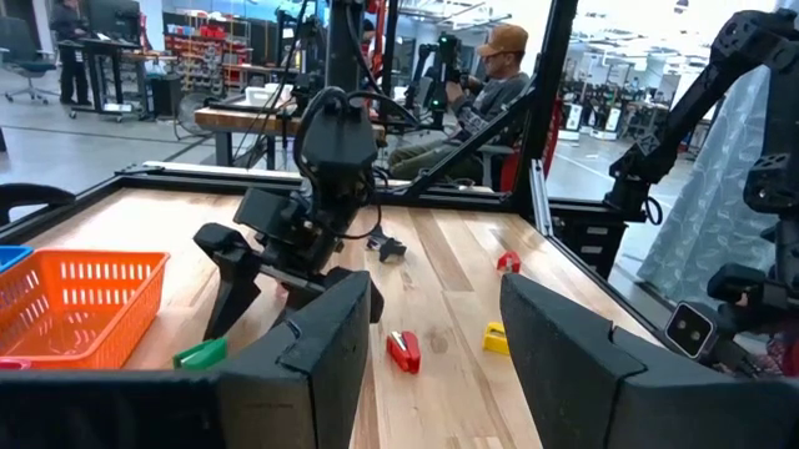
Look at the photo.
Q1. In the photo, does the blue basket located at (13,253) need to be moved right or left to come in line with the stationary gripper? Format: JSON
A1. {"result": "right"}

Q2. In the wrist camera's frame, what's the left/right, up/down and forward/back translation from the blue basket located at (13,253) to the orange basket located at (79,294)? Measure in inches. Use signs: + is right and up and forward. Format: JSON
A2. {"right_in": 1.4, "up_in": -1.6, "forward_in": 1.1}

